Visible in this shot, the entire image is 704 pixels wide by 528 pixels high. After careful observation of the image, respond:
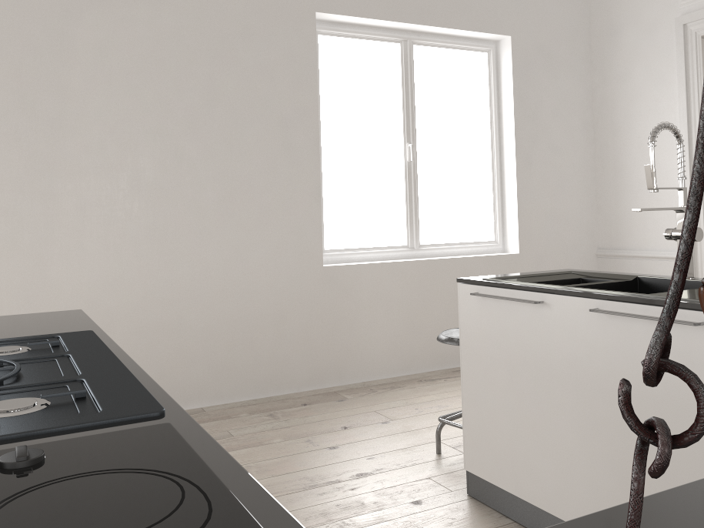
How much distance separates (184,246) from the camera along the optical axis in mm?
4266

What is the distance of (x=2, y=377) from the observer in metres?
1.16

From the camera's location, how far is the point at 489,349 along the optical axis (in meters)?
2.68

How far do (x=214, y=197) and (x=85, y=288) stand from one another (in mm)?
942

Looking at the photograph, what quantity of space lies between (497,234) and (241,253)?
2.26 m

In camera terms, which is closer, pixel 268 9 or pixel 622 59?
pixel 268 9

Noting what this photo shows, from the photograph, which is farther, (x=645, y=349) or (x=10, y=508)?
(x=645, y=349)

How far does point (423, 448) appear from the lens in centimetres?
346

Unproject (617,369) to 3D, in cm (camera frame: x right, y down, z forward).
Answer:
(82, 32, 213)

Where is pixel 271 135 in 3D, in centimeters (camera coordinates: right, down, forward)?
(-54, -86, 449)

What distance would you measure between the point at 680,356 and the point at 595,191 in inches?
166

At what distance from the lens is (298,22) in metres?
4.54

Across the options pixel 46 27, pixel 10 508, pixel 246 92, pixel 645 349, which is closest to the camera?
pixel 10 508

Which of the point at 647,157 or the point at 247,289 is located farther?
the point at 647,157

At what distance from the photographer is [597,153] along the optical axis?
19.2 ft

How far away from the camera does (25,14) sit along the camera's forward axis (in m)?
3.78

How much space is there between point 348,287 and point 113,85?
2036mm

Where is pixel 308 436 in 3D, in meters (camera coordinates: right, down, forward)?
(-0.23, 0.91, 3.70)

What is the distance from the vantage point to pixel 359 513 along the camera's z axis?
2743 millimetres

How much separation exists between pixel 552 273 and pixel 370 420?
154cm

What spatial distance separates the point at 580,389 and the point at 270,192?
2.73m

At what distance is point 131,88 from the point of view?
160 inches

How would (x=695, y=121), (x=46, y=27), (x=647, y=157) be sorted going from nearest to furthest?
(x=46, y=27)
(x=695, y=121)
(x=647, y=157)
